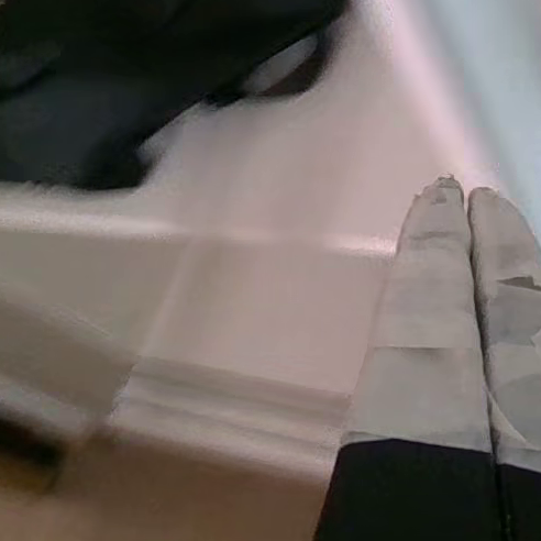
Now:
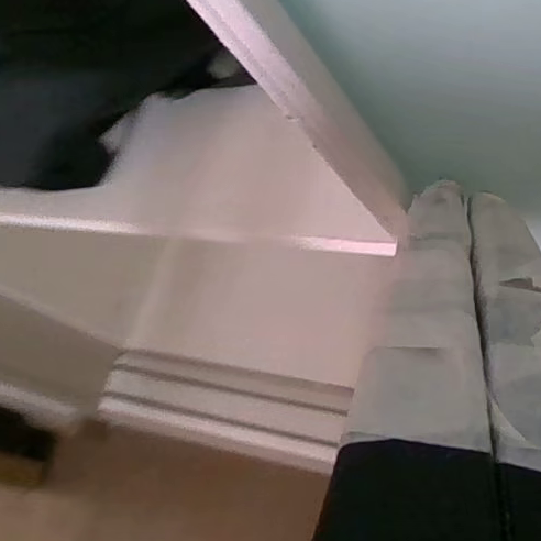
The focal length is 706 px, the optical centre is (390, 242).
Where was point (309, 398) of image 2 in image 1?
[320, 408]
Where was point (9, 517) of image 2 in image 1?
[17, 524]
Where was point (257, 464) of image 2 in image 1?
[266, 474]
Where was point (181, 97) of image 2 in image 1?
[219, 109]
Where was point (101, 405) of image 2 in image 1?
[112, 414]
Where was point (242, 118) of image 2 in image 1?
[279, 128]
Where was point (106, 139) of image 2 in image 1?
[145, 148]
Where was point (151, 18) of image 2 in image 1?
[195, 32]
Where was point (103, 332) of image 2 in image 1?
[119, 341]
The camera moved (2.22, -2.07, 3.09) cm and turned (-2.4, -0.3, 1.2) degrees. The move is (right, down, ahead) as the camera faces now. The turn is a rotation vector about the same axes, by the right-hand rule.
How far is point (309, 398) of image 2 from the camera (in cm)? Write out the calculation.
In image 1: (320, 408)
Lens distortion: small
Corrected for the turn = (320, 408) rotated by (2.4, 0.3, -1.2) degrees = (327, 378)
Disparity in y = 378 - 398 = -20 px
Pixels from centre = 378 - 242 = 136 px
Depth = (focal length · move down - pixels from centre · move ahead) / disparity = (706 · (-2.07) - 136 · 3.09) / (-20) = (-1461.42 - 420.24) / (-20) = -1881.66 / (-20) = 94.1 cm
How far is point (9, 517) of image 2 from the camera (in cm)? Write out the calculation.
In image 1: (17, 524)
Lens distortion: small
Corrected for the turn = (17, 524) rotated by (2.4, 0.3, -1.2) degrees = (33, 497)
Disparity in x = 33 - 9 = 24 px
Pixels from centre = 33 - 390 = -357 px
Depth = (focal length · move right - pixels from centre · move ahead) / disparity = (706 · 2.22 - (-357) · 3.09) / 24 = (1567.32 - (-1103.13)) / 24 = 2670.45 / 24 = 111.3 cm
